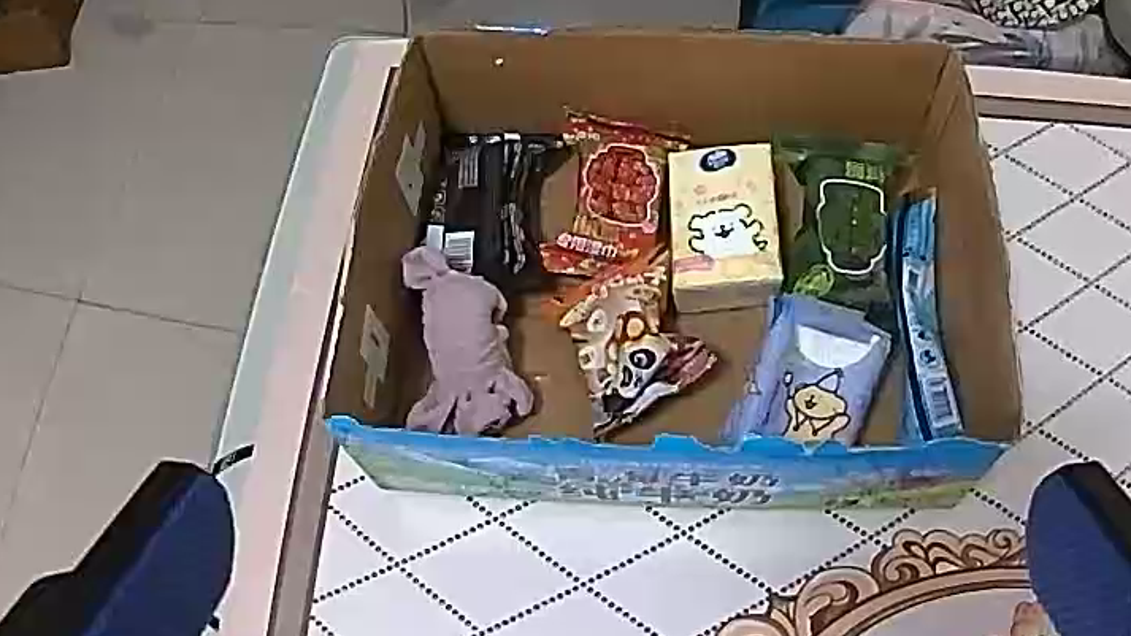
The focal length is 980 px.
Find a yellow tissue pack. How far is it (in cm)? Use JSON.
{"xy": [722, 226], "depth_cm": 55.0}
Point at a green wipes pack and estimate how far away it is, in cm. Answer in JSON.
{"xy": [841, 218], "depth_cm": 54.3}
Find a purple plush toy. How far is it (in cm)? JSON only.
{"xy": [468, 352], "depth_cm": 50.8}
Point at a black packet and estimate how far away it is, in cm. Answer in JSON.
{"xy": [500, 210], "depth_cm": 57.8}
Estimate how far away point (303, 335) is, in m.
0.574
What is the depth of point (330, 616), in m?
0.480
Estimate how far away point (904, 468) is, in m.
0.431
